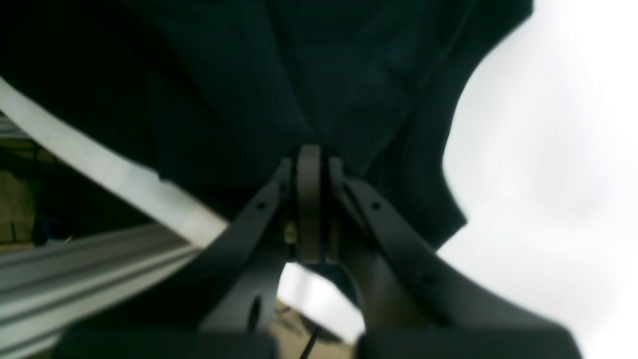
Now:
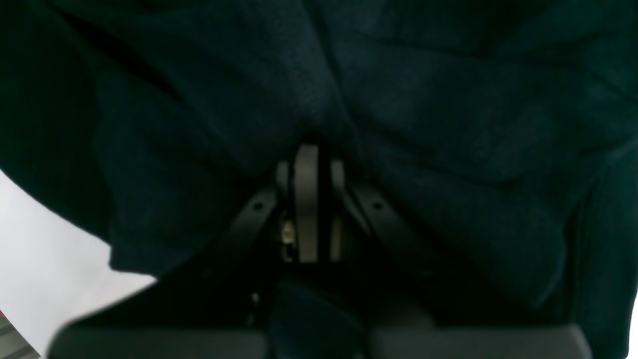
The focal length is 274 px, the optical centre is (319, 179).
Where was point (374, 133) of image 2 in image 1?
[445, 15]
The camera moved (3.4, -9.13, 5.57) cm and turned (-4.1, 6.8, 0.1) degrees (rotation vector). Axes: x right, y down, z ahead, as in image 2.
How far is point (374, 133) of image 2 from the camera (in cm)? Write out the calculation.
Match in image 1: (445, 15)
Lens distortion: small
Corrected for the turn = (445, 15) rotated by (4.1, -6.8, -0.1) degrees = (412, -4)
Shift in y = -4 - 133 = -137 px
Pixels from centre = -4 - 179 = -183 px
Depth = (focal length * move down - pixels from centre * move ahead) / shift = (274 * (-9.13) - (-183) * 5.57) / (-137) = (-2501.62 - (-1019.31)) / (-137) = -1482.31 / (-137) = 10.8 cm
